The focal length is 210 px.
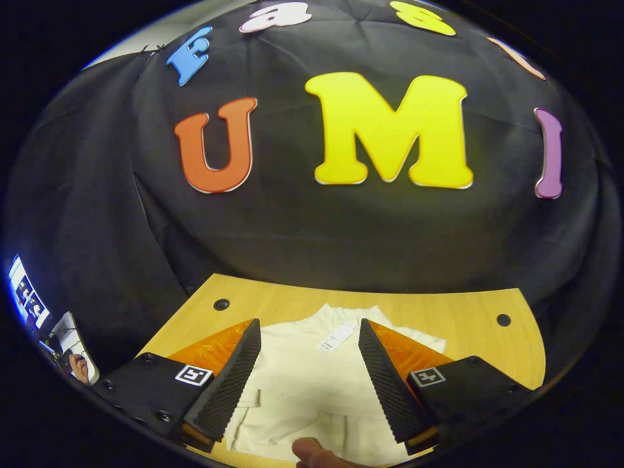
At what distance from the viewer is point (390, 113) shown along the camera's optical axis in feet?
1.196

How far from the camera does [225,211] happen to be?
587mm

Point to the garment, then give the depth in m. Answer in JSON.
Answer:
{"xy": [309, 384], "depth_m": 0.327}

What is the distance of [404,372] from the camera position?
72 millimetres

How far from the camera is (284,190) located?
0.516m

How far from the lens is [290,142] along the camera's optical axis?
455 millimetres

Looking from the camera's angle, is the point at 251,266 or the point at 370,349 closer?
the point at 370,349

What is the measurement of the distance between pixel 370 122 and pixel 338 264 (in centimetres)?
43.4

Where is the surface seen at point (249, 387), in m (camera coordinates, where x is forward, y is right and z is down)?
(0.316, -0.136, 0.376)

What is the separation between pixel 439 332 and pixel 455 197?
38.8cm

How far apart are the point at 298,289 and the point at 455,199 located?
54.6cm

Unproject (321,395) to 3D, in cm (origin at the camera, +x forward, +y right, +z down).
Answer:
(29.8, 2.0, 37.0)

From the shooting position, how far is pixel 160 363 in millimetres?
59

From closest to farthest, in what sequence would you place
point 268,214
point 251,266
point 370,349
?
point 370,349 < point 268,214 < point 251,266

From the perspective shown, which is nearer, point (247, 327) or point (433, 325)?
point (247, 327)

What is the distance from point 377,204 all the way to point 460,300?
0.434 metres

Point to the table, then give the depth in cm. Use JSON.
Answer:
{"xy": [452, 319], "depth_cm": 43.3}

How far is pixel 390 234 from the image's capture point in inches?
19.77

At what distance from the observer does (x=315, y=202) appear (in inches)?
20.20
